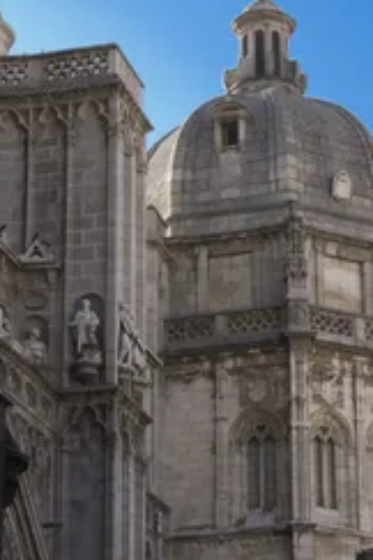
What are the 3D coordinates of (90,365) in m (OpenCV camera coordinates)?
(-1.32, 1.18, 25.01)

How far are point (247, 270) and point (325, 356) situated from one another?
286 centimetres

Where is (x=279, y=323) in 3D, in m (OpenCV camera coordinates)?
(2.04, 0.95, 39.43)

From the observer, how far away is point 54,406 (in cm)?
2498

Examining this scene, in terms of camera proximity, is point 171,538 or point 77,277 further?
point 171,538

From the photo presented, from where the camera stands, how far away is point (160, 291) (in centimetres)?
4027

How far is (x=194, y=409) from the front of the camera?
3934 centimetres

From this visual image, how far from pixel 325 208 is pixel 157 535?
529 inches

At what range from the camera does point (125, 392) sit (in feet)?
82.6

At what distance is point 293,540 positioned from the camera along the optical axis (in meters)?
37.3

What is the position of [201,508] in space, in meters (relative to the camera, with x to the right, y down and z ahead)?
(0.32, 4.87, 38.43)

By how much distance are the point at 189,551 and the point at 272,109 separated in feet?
39.3

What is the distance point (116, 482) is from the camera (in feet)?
81.2

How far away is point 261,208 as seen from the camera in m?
41.7

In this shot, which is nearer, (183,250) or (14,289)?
(14,289)

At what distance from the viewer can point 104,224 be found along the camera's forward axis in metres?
26.1

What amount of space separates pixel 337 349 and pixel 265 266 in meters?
2.62

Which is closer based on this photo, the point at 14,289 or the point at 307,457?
the point at 14,289

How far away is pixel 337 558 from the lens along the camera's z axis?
3787 centimetres

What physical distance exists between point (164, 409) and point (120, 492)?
14531 millimetres

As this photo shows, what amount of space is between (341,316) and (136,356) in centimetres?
1458
